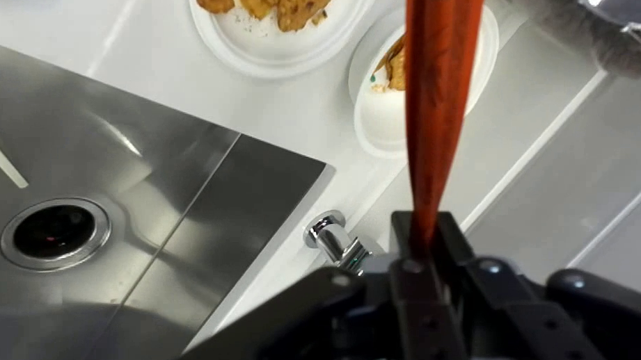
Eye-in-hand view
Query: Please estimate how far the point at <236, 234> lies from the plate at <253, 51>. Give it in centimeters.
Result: 37.2 cm
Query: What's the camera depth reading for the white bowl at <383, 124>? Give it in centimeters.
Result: 44.9 cm
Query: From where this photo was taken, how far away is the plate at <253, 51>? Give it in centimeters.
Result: 36.0 cm
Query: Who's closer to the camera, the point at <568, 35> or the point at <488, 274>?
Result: the point at <488, 274>
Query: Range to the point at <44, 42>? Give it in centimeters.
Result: 28.6 cm
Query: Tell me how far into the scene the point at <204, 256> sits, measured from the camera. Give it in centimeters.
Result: 74.9 cm
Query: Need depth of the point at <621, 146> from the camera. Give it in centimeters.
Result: 43.1 cm
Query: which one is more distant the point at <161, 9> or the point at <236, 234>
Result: the point at <236, 234>
